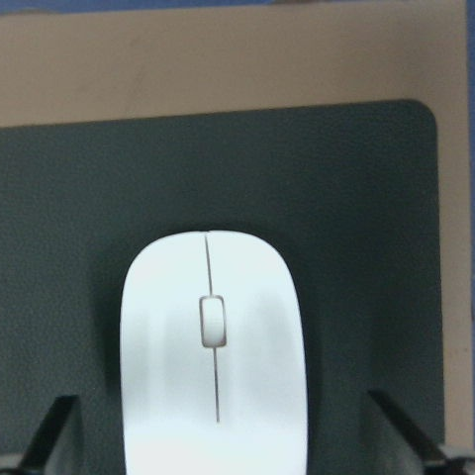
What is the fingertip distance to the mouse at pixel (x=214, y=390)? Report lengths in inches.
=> 0.8
